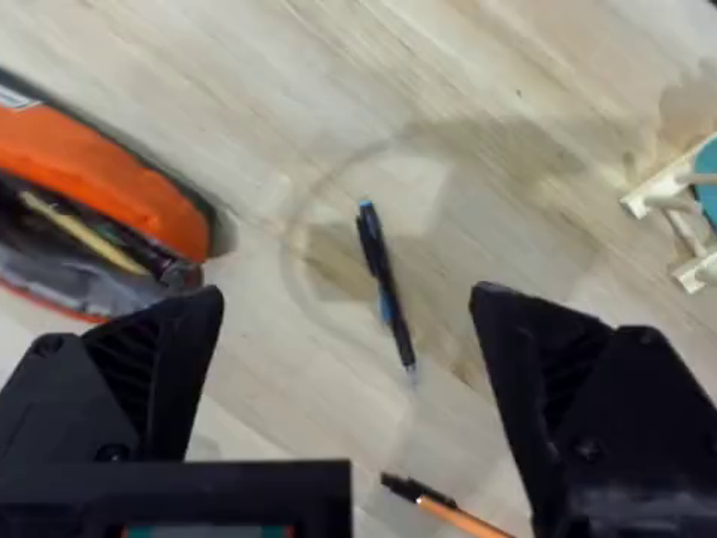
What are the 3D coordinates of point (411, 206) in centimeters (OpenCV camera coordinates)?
(3.9, -4.6, 40.6)

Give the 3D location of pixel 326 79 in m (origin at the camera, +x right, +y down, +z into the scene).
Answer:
(-0.023, -0.137, 0.392)

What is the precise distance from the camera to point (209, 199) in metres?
0.410

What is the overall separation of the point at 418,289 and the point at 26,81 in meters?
0.334

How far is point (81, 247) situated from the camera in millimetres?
384

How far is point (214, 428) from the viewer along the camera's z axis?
1.459 feet

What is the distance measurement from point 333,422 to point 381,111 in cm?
24.4

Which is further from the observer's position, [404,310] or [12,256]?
[404,310]

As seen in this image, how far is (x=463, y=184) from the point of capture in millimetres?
402

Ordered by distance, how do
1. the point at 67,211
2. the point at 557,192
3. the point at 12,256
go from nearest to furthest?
the point at 12,256 < the point at 67,211 < the point at 557,192

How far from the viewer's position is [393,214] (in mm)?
408

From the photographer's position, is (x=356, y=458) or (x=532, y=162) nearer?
(x=532, y=162)

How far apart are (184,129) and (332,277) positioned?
0.513 feet

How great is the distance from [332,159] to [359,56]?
7.5 centimetres

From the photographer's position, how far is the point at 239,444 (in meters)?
0.447

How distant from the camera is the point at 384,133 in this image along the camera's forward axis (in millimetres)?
397

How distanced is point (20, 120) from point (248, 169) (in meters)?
0.150

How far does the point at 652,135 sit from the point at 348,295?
0.246 metres

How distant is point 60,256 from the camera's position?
0.368m

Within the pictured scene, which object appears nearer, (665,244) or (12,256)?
(12,256)

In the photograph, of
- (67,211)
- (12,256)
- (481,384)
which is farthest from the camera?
(481,384)

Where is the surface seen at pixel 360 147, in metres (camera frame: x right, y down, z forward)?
(0.002, -0.089, 0.400)

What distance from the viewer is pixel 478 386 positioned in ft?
1.408
